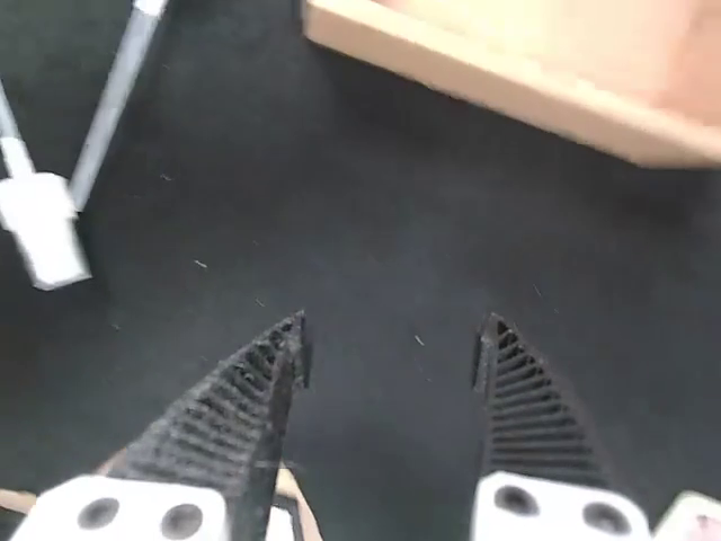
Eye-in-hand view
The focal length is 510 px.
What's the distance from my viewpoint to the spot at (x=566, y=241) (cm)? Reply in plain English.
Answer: The distance from the camera to the spot at (x=566, y=241) is 23.2 centimetres.
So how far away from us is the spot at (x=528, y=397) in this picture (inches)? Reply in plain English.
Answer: Measured from the camera, the spot at (x=528, y=397) is 3.9 inches away.
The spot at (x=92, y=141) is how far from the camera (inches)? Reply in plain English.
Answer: The camera is separated from the spot at (x=92, y=141) by 8.0 inches.
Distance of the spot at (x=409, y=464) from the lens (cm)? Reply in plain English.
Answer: The spot at (x=409, y=464) sits 25.2 centimetres from the camera.
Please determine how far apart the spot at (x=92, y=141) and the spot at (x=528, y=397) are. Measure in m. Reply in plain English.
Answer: As the crow flies, the spot at (x=92, y=141) to the spot at (x=528, y=397) is 0.186 metres.
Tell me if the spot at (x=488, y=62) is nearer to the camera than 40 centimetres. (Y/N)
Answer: Y
